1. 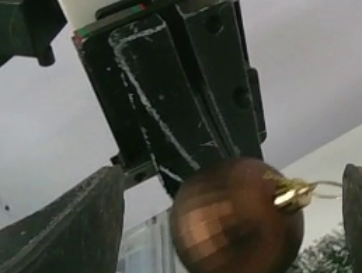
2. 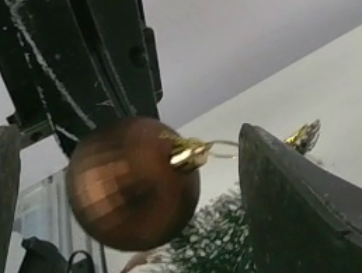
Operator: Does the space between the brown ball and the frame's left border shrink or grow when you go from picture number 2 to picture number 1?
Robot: grow
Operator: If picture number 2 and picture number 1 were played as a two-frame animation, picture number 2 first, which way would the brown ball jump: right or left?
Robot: right
